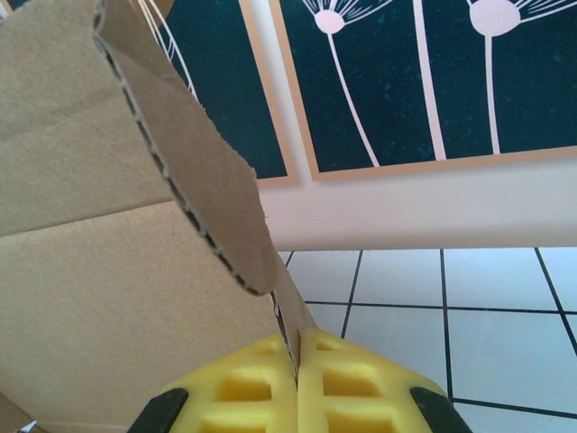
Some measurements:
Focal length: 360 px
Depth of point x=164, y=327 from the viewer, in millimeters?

Depth: 164 mm.

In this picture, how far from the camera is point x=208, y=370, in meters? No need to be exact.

Around 0.07 m.

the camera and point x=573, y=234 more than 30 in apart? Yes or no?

No.

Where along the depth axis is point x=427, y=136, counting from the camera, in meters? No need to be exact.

0.39 m, roughly.

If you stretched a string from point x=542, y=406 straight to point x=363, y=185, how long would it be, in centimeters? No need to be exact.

Straight line: 27 cm.

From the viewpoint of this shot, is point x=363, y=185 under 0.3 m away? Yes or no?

No.

